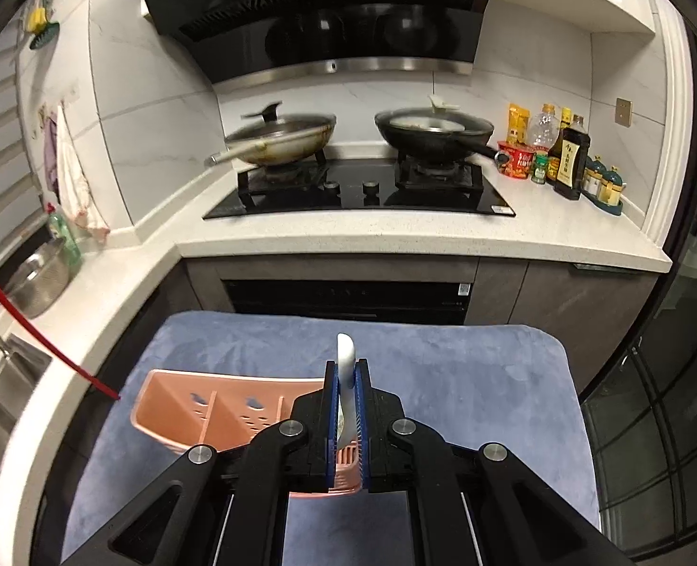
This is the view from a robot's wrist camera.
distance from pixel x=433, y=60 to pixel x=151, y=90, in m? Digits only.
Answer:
0.849
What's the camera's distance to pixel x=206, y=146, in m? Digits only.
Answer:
0.891
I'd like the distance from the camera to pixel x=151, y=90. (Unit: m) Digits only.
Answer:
0.555
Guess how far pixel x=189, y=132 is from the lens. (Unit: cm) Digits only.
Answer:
78.0
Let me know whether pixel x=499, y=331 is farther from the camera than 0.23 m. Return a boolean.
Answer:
true
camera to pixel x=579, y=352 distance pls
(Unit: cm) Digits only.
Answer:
70.1
